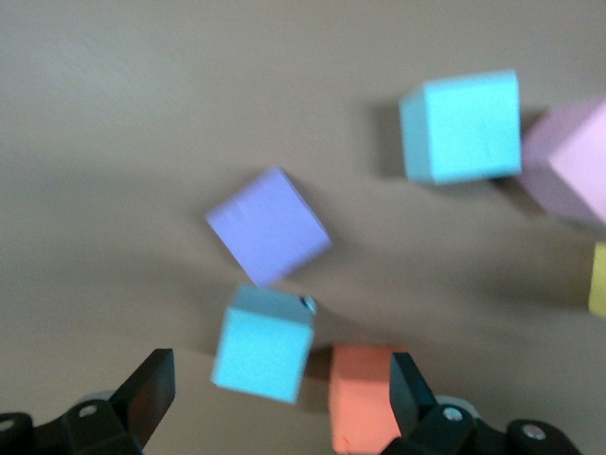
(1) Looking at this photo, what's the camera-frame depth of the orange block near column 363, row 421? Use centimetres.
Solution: Estimated at 26 cm.
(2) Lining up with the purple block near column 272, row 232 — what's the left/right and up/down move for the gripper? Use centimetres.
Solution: Translate 1 cm left and 5 cm up.
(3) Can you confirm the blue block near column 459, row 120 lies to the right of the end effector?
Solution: Yes.
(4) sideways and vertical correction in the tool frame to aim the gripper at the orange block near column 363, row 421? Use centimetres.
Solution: The gripper should go 5 cm right and 8 cm down.
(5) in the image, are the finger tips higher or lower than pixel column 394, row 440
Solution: In the image, the finger tips appear higher than pixel column 394, row 440.
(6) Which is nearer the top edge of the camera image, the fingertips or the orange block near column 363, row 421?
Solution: The fingertips are nearer the top of the camera image than the orange block near column 363, row 421.
